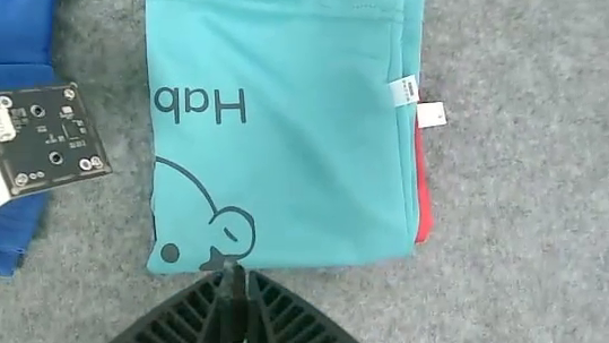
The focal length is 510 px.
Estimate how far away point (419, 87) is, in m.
0.337
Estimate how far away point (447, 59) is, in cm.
34.2
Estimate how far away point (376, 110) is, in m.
0.273
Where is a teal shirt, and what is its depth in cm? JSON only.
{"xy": [280, 130], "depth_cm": 27.5}
